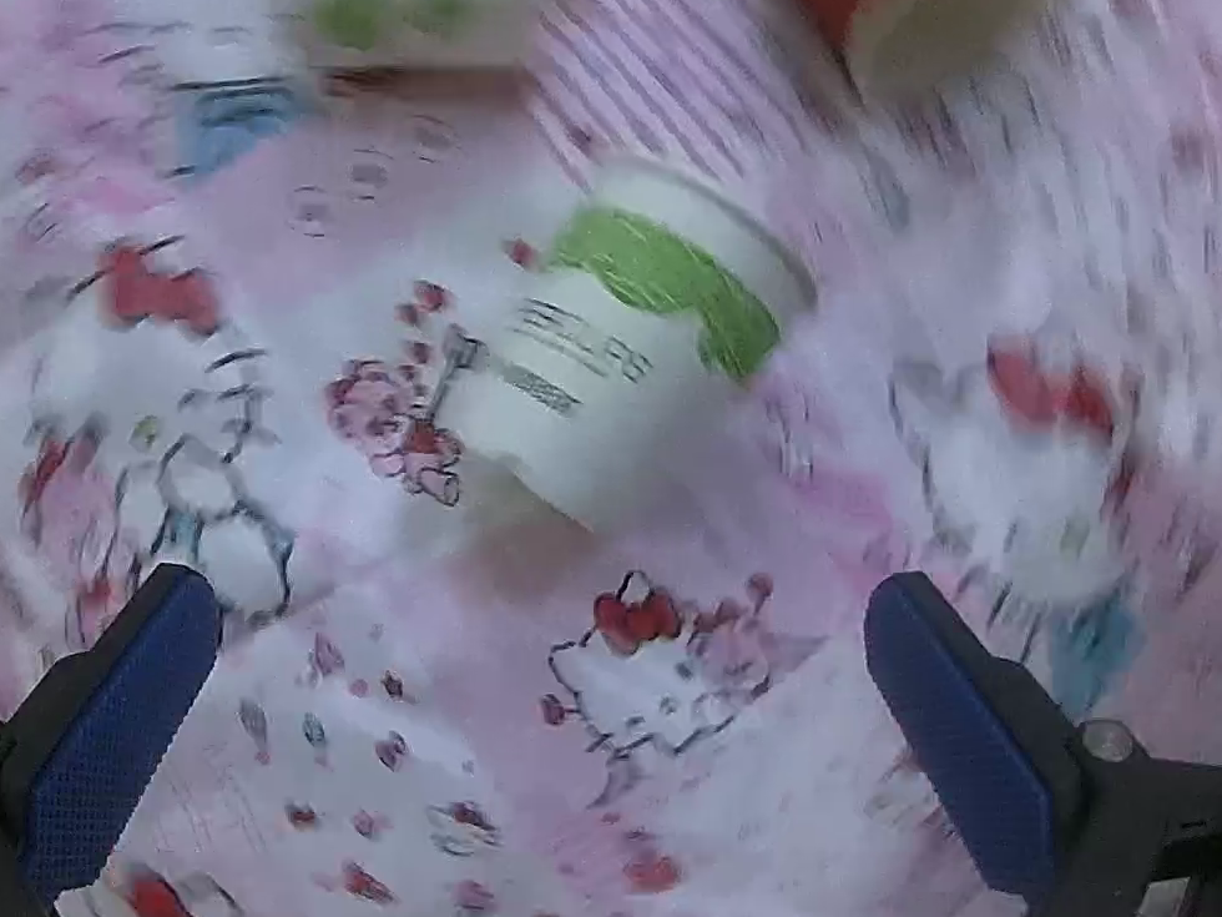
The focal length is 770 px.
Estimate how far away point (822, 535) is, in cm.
21.8
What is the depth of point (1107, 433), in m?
0.218
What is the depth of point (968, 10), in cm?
23.2
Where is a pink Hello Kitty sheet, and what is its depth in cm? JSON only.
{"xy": [530, 819], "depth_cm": 18.7}
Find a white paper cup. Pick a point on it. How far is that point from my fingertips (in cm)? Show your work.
Where the fingertips would meet: at (536, 555), depth ≈ 13.1 cm
White paper cup: at (661, 301), depth ≈ 17.5 cm
Ahead = object depth − fingertip depth = 17.5 − 13.1 = 4.4 cm
Right of the fingertips ≈ 2.9 cm
Down from the fingertips ≈ -4.7 cm
Straight-line distance = √(ahead² + right² + down²) = √(4.4² + 2.9² + (-4.7)²) = 7.1 cm
